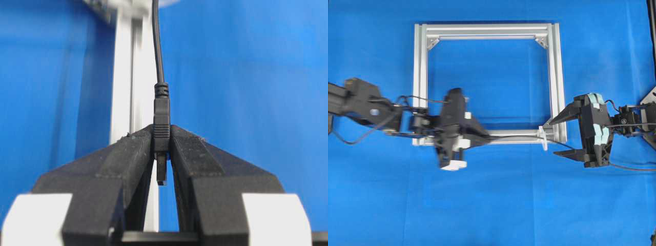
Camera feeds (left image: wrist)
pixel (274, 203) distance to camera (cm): 6.6
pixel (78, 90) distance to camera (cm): 22.7
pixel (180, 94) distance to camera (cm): 24.2
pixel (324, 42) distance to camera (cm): 29.1
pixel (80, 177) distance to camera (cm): 7.5
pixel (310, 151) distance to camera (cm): 23.6
